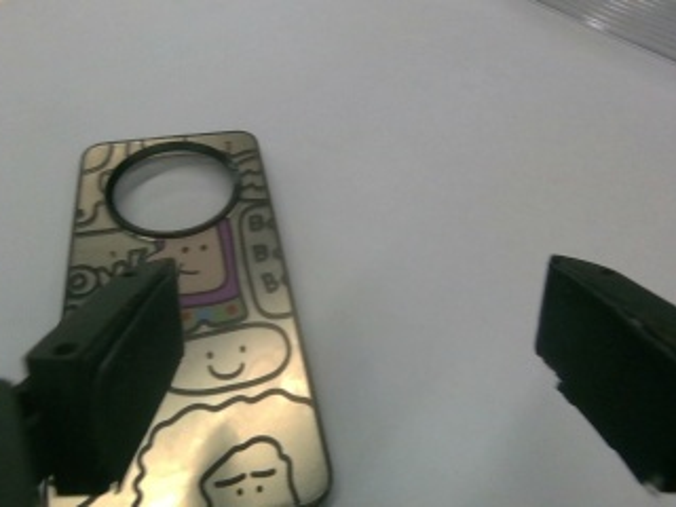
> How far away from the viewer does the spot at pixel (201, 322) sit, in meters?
0.157 m
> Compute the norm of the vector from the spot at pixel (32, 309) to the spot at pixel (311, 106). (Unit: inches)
6.6 in
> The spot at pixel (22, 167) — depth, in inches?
8.1 in
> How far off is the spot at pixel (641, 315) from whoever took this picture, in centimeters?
7.4 cm
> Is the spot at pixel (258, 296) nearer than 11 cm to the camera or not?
no
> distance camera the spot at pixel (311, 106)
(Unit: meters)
0.254 m
